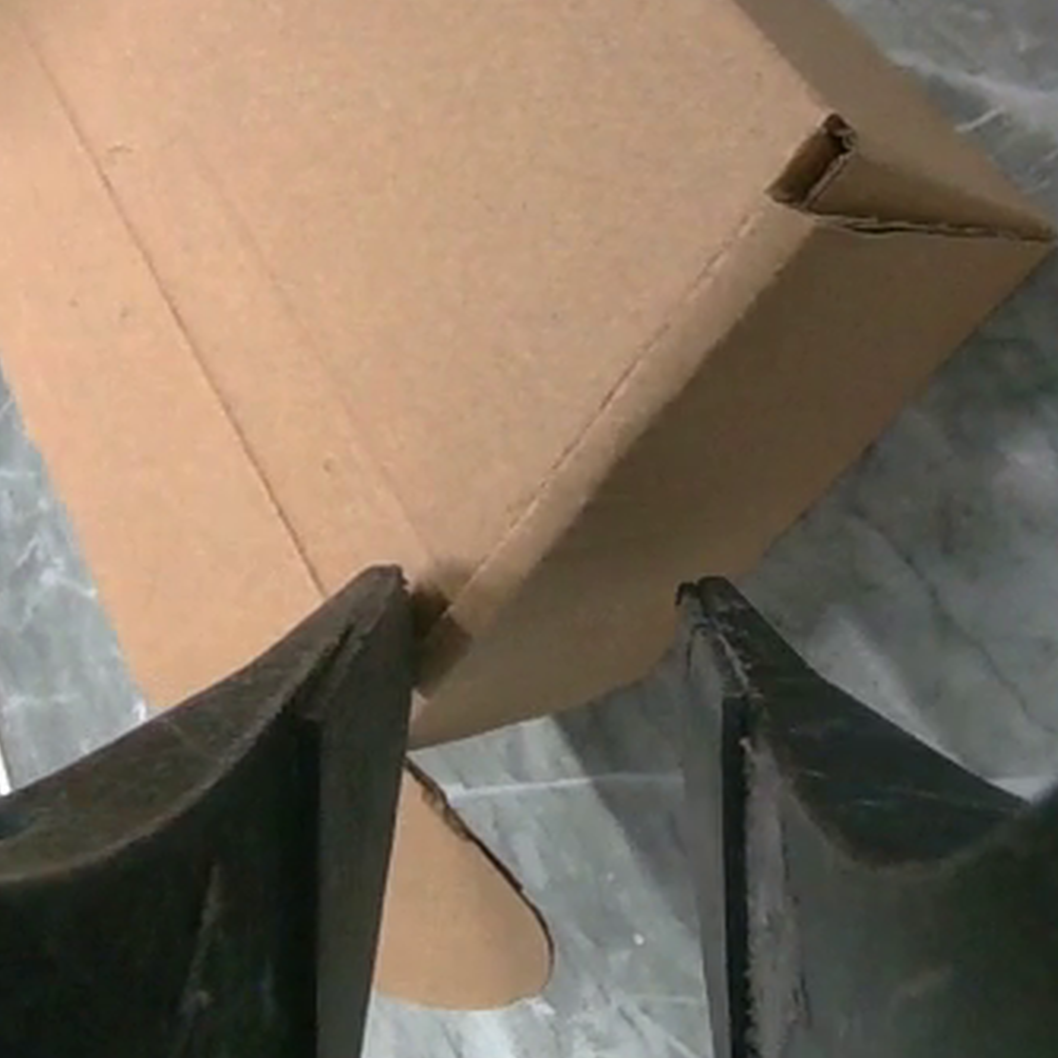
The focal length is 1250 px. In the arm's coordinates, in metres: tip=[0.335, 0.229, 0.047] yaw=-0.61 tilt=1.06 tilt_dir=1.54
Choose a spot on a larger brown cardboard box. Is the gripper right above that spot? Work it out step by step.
Larger brown cardboard box: pixel (422, 201)
Where the gripper would land: (571, 584)
Error right in the picture ≈ -0.008 m
Error up in the picture ≈ 0.044 m
Picture right, in the arm's axes = (cos(yaw), sin(yaw)) = (cos(-0.61), sin(-0.61)) = (0.820, -0.573)
Picture up, in the arm's axes = (-sin(yaw), cos(yaw)) = (0.573, 0.820)
Move = error right × picture right + error up × picture up = -0.008 × (0.820, -0.573) + 0.044 × (0.573, 0.820) = (0.019, 0.041) m
Target = tip + move = (0.335, 0.229) + (0.019, 0.041) = (0.354, 0.270) m
Distance to move = √(0.019² + 0.041²) = 0.045 m
Lined up (within 0.02 m)? 0.045 ≥ 0.02, so no
